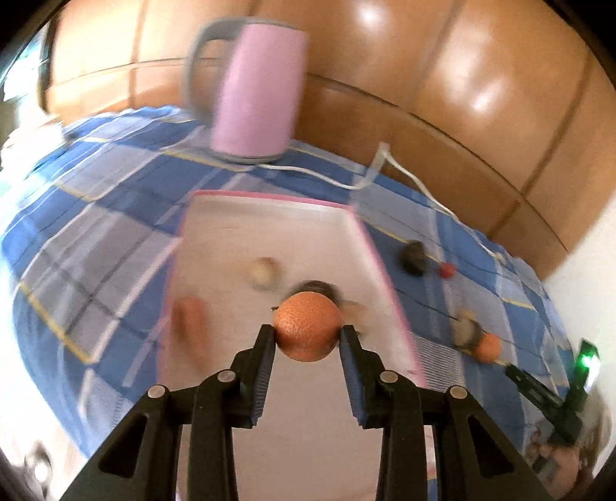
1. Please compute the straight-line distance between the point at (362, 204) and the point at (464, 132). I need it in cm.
32 centimeters
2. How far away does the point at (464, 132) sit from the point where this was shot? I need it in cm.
37 centimeters
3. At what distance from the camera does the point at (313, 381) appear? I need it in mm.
170 millimeters
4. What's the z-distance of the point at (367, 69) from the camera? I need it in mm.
343 millimeters
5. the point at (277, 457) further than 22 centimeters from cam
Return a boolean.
False
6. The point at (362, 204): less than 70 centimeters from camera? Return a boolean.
True
